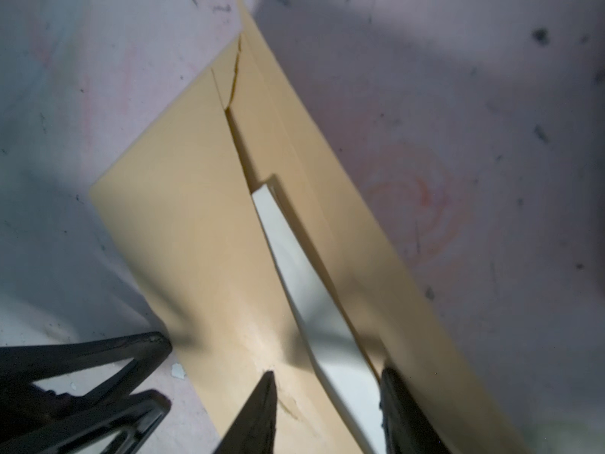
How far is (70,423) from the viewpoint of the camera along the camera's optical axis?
9.6cm

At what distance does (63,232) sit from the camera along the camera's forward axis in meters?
0.159

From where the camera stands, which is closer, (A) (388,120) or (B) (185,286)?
(A) (388,120)

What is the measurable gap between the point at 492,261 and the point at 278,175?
0.071m

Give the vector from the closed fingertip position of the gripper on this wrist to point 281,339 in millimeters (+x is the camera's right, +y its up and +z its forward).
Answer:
(-16, 11, 13)

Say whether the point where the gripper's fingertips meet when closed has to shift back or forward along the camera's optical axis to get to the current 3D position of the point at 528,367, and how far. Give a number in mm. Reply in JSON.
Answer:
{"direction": "back", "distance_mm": 21}

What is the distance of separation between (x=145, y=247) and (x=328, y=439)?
0.118 metres

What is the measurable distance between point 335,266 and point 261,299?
0.035m

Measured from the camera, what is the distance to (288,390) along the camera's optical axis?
110 mm

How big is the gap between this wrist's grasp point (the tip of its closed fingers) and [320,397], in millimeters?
17

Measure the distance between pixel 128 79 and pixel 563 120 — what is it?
14.5 cm

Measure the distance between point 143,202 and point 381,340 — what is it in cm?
11.5

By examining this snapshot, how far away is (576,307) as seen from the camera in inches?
2.44

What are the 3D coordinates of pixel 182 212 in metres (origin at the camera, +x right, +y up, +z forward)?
(-0.050, 0.005, 0.112)

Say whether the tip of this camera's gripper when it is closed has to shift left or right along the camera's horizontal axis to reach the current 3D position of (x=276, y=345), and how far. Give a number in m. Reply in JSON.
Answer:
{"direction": "left", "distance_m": 0.018}

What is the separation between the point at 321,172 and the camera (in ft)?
0.274

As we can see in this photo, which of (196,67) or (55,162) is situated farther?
(55,162)

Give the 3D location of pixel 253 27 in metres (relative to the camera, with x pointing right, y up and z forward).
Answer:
(-0.015, 0.058, 0.084)

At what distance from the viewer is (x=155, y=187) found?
116mm

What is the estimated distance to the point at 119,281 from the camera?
0.485 ft

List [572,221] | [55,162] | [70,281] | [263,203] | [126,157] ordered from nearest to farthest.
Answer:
[572,221] → [263,203] → [126,157] → [55,162] → [70,281]

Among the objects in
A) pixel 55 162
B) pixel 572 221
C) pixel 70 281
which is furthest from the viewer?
pixel 70 281

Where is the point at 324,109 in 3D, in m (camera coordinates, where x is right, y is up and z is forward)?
(0.007, 0.034, 0.080)

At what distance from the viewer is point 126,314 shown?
0.153 m

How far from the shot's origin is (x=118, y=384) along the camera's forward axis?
132mm

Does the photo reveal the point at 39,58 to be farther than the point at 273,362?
Yes

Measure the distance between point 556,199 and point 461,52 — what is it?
42 millimetres
